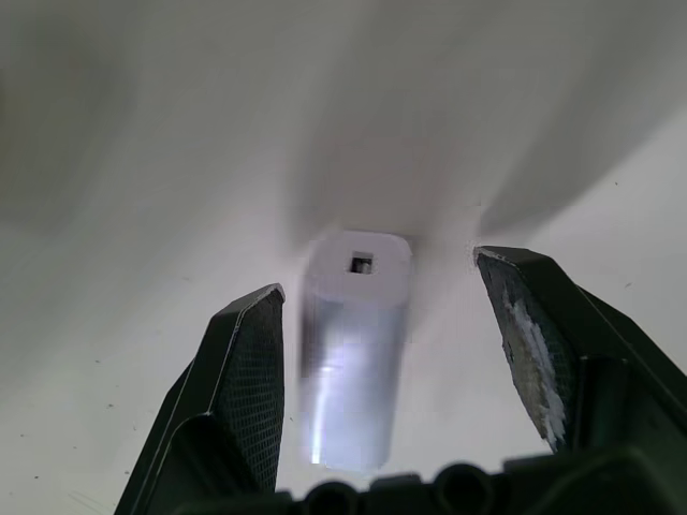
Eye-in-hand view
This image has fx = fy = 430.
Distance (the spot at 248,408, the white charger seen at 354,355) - 28mm
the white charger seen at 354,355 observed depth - 93mm
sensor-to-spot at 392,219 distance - 109mm
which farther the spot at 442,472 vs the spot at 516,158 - The spot at 516,158
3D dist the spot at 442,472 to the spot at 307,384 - 47mm
